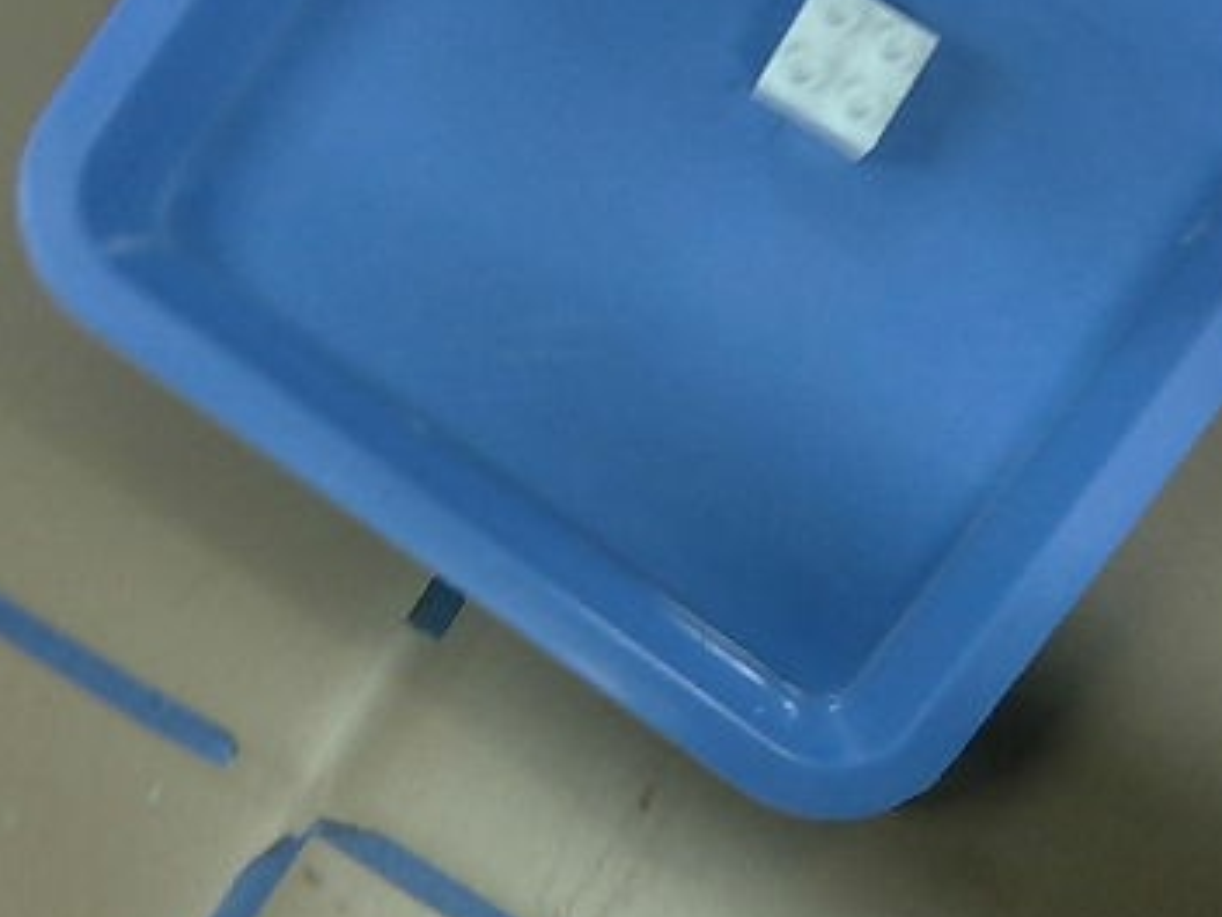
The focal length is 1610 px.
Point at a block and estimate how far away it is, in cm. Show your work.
Location: (852, 53)
Opposite edges: (805, 129), (884, 3)
Size in the image = √((884 − 805)² + (129 − 3)²) = 149 px
Real size ≈ 3.5 cm
Depth = focal length × real size / size in the image = 1610 × 3.5 / 149 = 37.8 cm
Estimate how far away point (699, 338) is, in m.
0.414
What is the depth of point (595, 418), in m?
0.415
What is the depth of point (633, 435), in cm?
41.5
